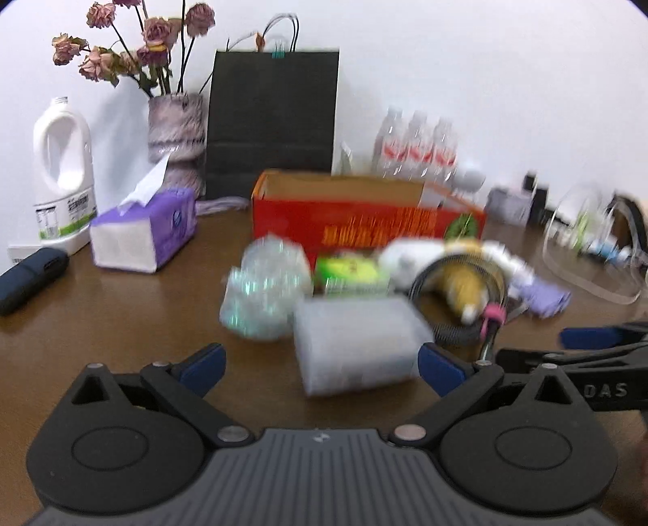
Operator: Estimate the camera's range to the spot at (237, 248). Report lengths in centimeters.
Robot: 36.3 centimeters
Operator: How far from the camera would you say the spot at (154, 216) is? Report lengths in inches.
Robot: 10.7 inches
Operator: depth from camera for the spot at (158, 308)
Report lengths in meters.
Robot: 0.238 meters
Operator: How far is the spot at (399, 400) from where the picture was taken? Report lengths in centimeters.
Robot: 17.2 centimeters
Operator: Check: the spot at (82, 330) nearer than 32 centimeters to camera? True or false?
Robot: true
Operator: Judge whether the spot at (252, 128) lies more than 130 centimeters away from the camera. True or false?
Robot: false
